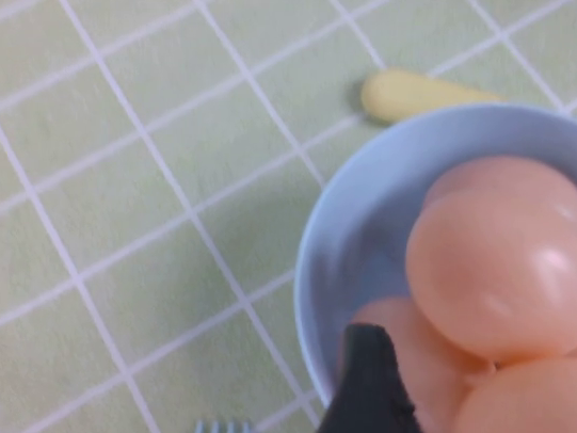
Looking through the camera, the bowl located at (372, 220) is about 22.6 cm away.
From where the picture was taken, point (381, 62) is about 27.8 cm away.
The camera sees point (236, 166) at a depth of 26.4 cm.
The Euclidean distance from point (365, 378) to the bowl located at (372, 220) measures 13.8 cm.
